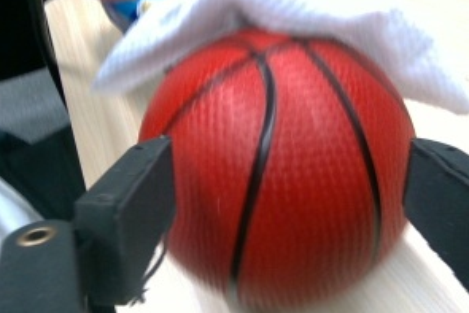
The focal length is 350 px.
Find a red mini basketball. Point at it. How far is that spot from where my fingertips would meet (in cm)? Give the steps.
Where the fingertips would meet: pixel (285, 155), depth ~ 11.2 cm
Red mini basketball: pixel (279, 108), depth ~ 11.3 cm
Forward = object depth - fingertip depth = 11.3 - 11.2 = 0.1 cm
Right of the fingertips ~ -0.2 cm
Down from the fingertips ~ -1.5 cm
Distance = sqrt(forward**2 + right**2 + down**2) = sqrt(0.1**2 + (-0.2)**2 + (-1.5)**2) = 1.5 cm
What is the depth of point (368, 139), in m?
0.110
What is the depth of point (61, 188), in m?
0.351
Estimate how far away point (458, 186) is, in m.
0.069
